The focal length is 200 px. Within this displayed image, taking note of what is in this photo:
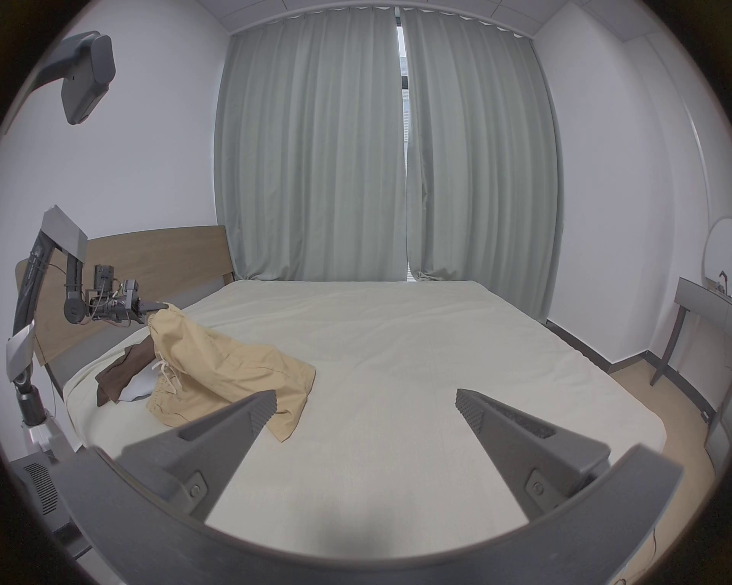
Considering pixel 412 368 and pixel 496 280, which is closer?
pixel 412 368

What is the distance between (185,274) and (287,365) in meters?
1.13

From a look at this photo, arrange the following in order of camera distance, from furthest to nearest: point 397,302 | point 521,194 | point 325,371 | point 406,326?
point 521,194, point 397,302, point 406,326, point 325,371

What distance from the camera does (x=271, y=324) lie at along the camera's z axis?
78.1 cm

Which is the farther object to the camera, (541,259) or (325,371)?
(541,259)

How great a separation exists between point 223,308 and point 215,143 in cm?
138.2

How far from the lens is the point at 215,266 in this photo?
1284 millimetres

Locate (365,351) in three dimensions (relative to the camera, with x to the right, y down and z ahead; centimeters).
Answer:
(-0.3, 18.4, 60.7)

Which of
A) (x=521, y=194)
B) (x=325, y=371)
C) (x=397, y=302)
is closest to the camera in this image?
(x=325, y=371)

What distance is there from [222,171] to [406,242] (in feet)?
5.12

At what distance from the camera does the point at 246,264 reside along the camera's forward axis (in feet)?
4.82

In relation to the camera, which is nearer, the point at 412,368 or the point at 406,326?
the point at 412,368

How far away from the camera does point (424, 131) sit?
43.25 inches

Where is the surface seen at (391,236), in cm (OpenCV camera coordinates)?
(18.1, -40.3, 137.2)

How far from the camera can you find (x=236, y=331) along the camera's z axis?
2.353ft

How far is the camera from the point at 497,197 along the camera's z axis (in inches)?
47.17

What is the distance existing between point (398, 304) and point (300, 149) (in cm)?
129.0

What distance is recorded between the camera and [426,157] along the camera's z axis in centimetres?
116.1

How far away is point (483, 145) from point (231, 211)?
198.0 centimetres

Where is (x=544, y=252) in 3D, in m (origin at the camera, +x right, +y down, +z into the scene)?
(1.444, -0.329, 1.239)

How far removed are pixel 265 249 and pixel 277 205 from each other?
1.154 feet

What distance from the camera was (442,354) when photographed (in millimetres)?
576

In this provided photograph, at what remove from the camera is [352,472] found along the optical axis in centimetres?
25.8
